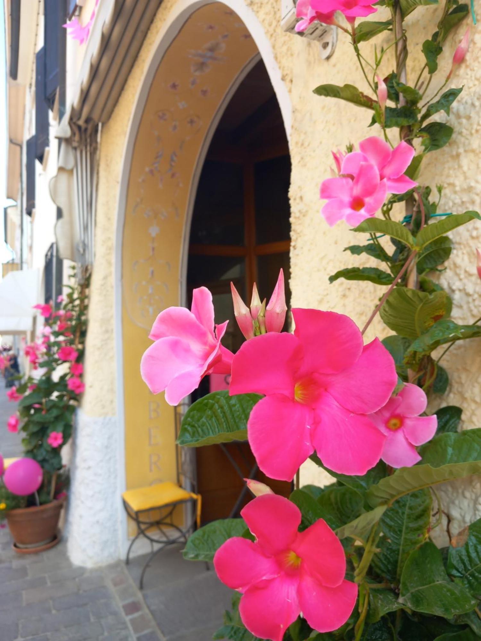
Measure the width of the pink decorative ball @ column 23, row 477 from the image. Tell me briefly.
Roughly 0.26 metres.

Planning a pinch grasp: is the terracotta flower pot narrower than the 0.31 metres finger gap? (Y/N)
N

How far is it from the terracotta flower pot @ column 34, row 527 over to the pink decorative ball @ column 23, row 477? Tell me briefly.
~0.44 metres

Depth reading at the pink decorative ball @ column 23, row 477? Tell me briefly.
Approximately 4.36 metres.

